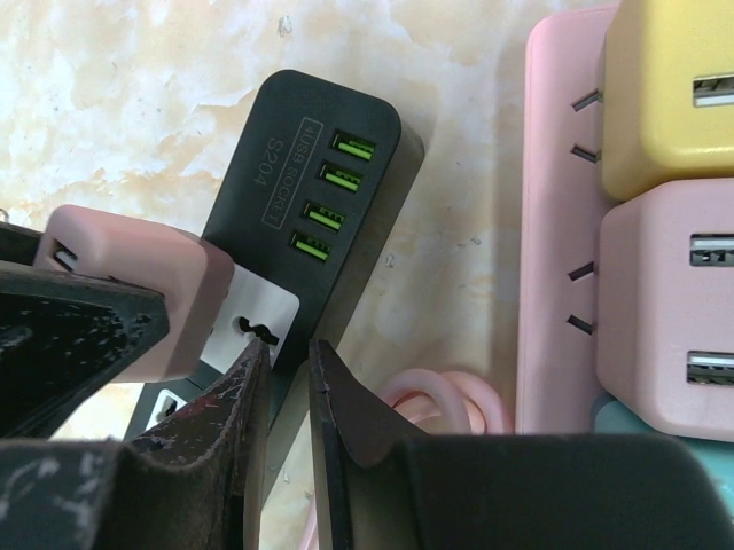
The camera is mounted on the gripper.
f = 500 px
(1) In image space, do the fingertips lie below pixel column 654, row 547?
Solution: No.
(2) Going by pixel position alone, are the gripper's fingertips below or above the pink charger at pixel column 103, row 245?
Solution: The gripper's fingertips appear below the pink charger at pixel column 103, row 245 in the image.
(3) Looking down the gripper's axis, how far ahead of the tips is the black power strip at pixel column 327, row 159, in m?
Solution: The black power strip at pixel column 327, row 159: 0.04 m.
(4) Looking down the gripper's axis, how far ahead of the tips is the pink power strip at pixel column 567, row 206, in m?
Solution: The pink power strip at pixel column 567, row 206: 0.01 m.
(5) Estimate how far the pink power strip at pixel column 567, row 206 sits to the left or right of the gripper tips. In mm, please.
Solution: That's 69 mm to the right.
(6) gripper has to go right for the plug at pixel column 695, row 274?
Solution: yes
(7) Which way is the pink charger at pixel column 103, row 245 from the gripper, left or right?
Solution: Left, I think.
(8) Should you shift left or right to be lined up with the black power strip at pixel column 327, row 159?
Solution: I'd say right.
